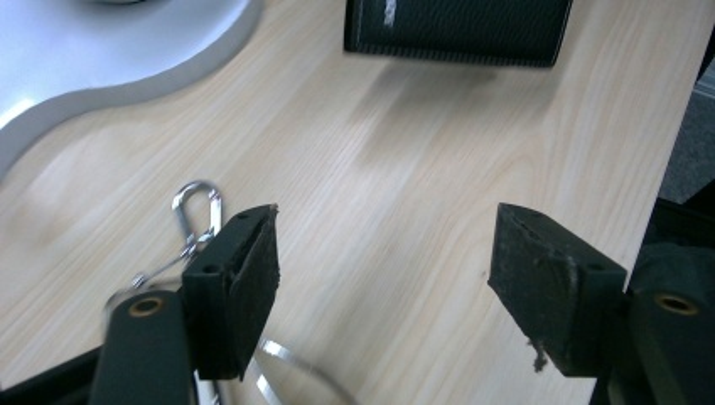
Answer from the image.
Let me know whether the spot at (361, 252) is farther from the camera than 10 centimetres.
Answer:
yes
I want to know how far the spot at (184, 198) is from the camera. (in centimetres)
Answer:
Estimated at 18.5 centimetres.
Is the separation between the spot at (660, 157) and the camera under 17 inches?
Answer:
yes
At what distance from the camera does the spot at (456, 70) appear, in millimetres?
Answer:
Its depth is about 218 millimetres.
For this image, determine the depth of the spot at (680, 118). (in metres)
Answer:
That's 0.202 metres.
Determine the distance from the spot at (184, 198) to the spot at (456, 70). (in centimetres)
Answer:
Around 16.9 centimetres, point to point.
